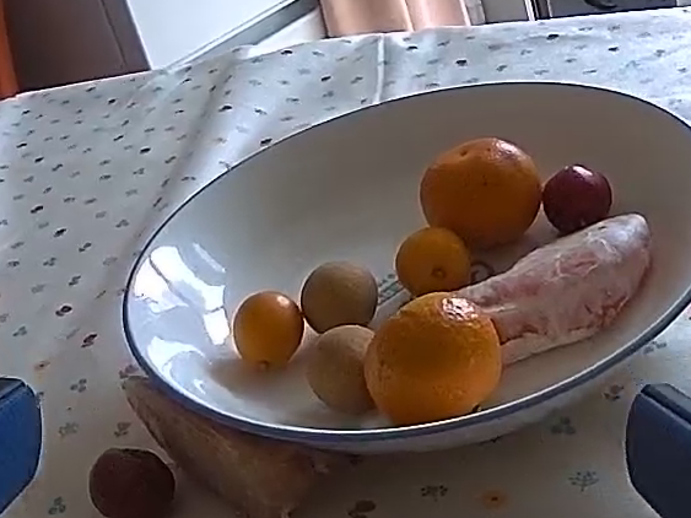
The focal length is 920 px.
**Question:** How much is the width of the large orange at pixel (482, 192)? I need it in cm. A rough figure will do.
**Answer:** A gripper closing on the large orange at pixel (482, 192) needs an opening of about 4 cm.

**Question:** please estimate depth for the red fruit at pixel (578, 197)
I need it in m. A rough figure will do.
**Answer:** In this image, the depth of the red fruit at pixel (578, 197) is roughly 0.32 m.

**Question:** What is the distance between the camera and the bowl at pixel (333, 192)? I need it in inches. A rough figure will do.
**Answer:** Relative to the camera, the bowl at pixel (333, 192) sits at a depth of 15 in.

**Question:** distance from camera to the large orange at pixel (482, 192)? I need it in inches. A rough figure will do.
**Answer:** From the lens, the large orange at pixel (482, 192) is about 13 in away.

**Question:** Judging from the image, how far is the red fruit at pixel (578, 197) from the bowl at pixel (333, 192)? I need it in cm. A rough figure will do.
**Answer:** The straight-line distance between the red fruit at pixel (578, 197) and the bowl at pixel (333, 192) is 11 cm.

